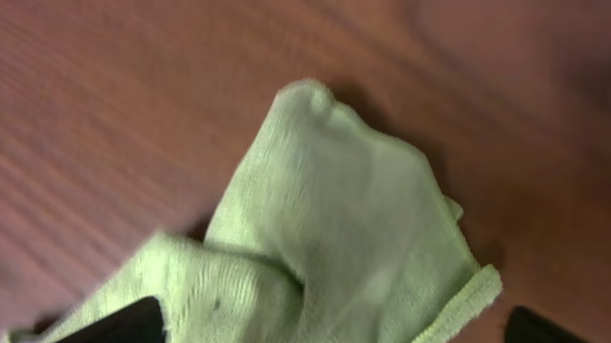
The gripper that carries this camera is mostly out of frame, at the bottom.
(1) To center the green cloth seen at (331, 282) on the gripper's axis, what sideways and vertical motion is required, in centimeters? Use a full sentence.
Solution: Move the gripper 0.1 cm to the left and 4.4 cm down.
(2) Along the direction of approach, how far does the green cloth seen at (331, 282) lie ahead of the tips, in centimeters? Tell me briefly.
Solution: 7.7 cm more.
